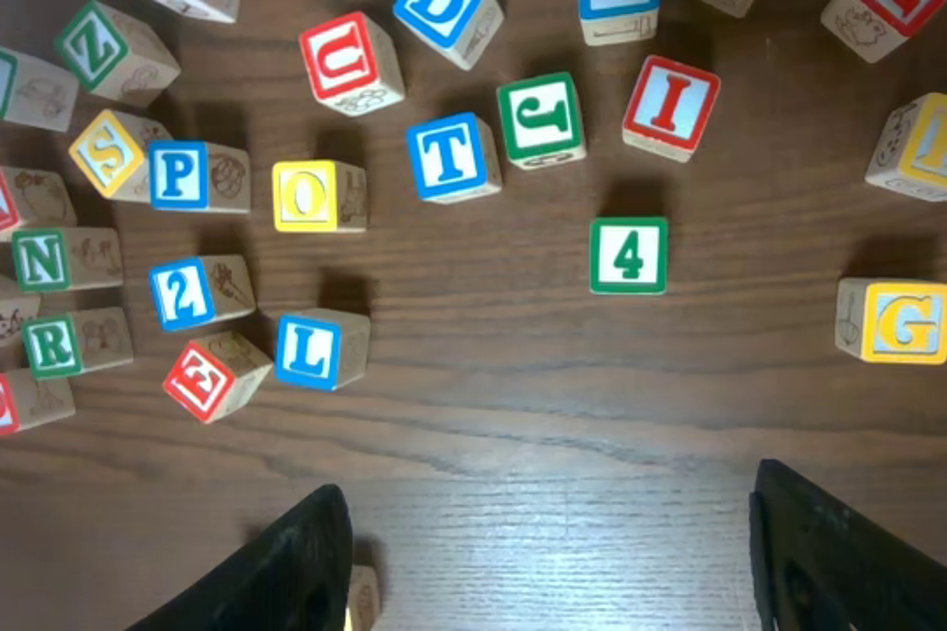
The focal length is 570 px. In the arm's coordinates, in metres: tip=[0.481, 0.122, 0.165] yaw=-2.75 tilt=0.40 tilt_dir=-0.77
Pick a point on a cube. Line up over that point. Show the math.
Cube: pixel (893, 312)
Where the gripper would land: (597, 365)
Error right in the image ~ 0.112 m
Error up in the image ~ 0.027 m
Image right, in the arm's axes = (cos(yaw), sin(yaw)) = (cos(-2.75), sin(-2.75)) = (-0.924, -0.382)
Image up, in the arm's axes = (-sin(yaw), cos(yaw)) = (0.382, -0.924)
Move = error right * image right + error up * image up = 0.112 * (-0.924, -0.382) + 0.027 * (0.382, -0.924) = (-0.093, -0.068) m
New position = tip + move = (0.481, 0.122) + (-0.093, -0.068) = (0.388, 0.054) m
Distance to move = sqrt((-0.093)**2 + (-0.068)**2) = 0.115 m
Lined up before the move (within 0.02 m)? 0.115 >= 0.02, so no
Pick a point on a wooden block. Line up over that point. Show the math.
Wooden block: pixel (27, 88)
Where the gripper would land: (597, 365)
Error right in the image ~ -0.270 m
Error up in the image ~ 0.130 m
Image right, in the arm's axes = (cos(yaw), sin(yaw)) = (cos(-2.75), sin(-2.75)) = (-0.924, -0.382)
Image up, in the arm's axes = (-sin(yaw), cos(yaw)) = (0.382, -0.924)
Move = error right * image right + error up * image up = -0.270 * (-0.924, -0.382) + 0.130 * (0.382, -0.924) = (0.299, -0.017) m
New position = tip + move = (0.481, 0.122) + (0.299, -0.017) = (0.780, 0.105) m
Distance to move = sqrt(0.299**2 + (-0.017)**2) = 0.299 m
Lined up before the move (within 0.02 m)? 0.299 >= 0.02, so no
